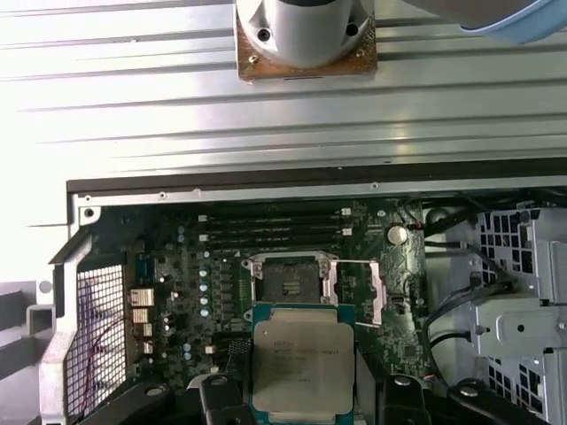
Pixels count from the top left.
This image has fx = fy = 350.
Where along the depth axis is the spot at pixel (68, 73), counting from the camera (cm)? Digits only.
41
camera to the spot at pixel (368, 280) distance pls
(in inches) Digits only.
15
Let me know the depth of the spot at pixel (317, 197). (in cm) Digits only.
23
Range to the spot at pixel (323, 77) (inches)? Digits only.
16
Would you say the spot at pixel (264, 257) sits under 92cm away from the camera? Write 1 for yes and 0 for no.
1
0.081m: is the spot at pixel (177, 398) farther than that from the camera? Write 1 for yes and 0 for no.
1
